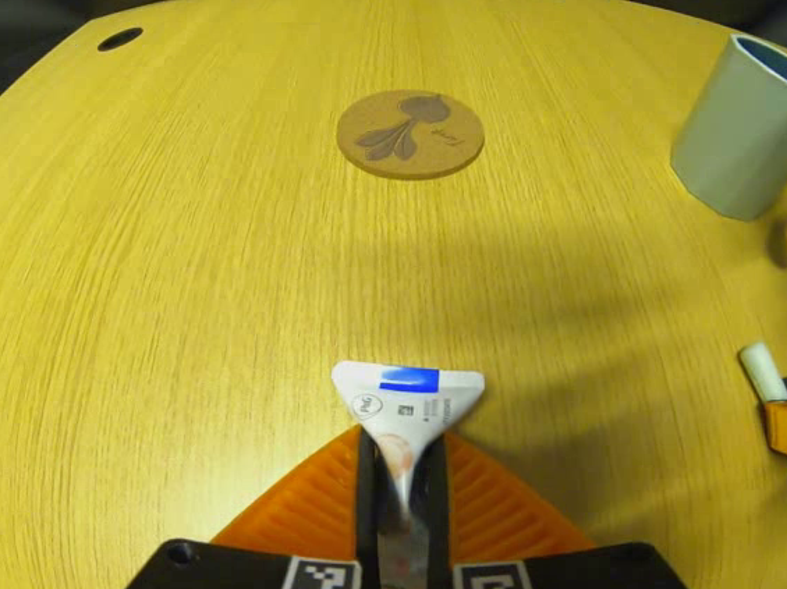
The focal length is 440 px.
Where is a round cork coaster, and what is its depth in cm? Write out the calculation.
Position in the image: (406, 132)
Opposite edges: (337, 135), (482, 135)
Span in the image = 482 - 337 = 145 px
Actual span: about 8.4 cm
Depth = focal length * actual span / span in the image = 440 * 8.4 / 145 = 25.5 cm
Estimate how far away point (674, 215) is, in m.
0.220
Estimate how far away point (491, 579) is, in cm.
6.2
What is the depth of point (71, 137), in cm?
24.7
